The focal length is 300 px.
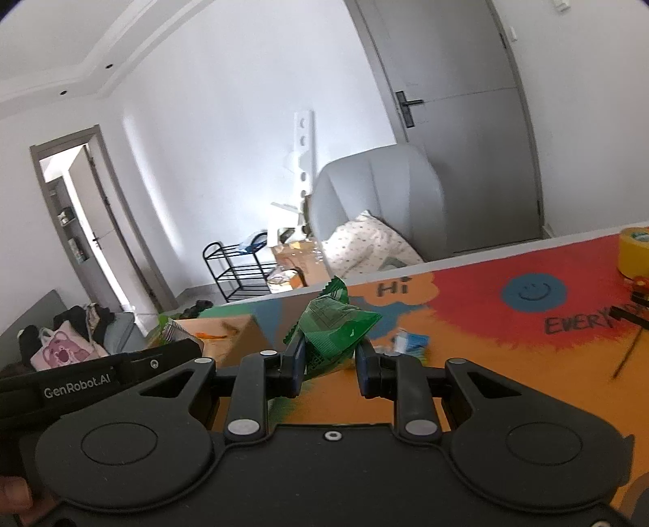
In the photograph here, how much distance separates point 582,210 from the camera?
3.412 feet

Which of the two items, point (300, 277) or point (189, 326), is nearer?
point (189, 326)

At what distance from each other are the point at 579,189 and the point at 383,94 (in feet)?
3.970

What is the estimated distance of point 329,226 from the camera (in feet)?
3.427

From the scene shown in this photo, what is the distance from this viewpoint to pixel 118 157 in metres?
2.261

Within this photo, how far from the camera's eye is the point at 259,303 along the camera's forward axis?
1.934 ft

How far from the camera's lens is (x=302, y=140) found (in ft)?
5.954

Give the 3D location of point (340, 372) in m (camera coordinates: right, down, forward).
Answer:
(0.009, 0.124, 0.346)

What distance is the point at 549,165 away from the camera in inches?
52.38

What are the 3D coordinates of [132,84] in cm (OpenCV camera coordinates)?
(-182.2, -166.4, 191.2)

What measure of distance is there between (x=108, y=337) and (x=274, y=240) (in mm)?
1210

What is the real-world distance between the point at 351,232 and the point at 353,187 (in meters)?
0.186

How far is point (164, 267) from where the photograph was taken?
8.774 feet

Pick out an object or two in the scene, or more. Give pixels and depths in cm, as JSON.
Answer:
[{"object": "dark-green foil packet", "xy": [337, 333], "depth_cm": 12.6}, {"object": "colourful table", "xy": [493, 358], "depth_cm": 27.9}]

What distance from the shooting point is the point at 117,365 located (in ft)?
0.310

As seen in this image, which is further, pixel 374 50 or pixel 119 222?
pixel 119 222

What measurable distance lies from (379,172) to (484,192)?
3.482ft

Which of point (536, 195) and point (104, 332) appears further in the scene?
point (536, 195)
